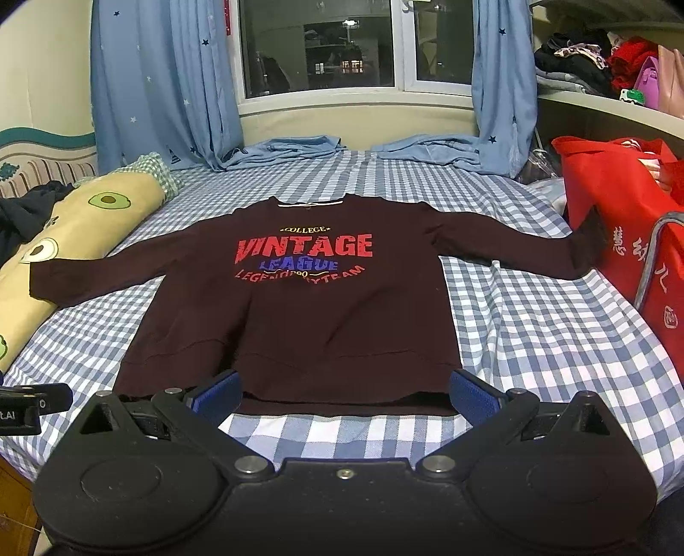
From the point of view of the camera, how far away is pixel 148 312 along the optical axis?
0.45 m

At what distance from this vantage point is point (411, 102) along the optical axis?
4.038ft

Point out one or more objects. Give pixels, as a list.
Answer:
- red fabric tote bag (616, 205)

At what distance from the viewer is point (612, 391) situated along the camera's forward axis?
0.28 meters

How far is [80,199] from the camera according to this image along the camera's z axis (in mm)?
679

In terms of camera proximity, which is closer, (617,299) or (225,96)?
(617,299)

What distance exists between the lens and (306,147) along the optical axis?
1311 millimetres

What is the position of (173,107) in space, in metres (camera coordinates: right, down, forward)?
(-0.829, -0.896, 1.167)

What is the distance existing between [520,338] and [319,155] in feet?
3.87

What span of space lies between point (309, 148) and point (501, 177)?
819 mm

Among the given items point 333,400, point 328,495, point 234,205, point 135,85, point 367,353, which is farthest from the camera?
point 135,85

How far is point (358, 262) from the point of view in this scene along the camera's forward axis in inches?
21.48

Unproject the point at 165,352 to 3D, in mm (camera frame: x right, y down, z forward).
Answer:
(-222, 70, 342)

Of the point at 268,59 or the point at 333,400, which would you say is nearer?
the point at 333,400

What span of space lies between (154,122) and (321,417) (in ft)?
5.60

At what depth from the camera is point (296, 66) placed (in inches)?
50.15

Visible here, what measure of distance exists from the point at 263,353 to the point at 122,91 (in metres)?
1.75

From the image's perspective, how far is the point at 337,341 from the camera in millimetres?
374
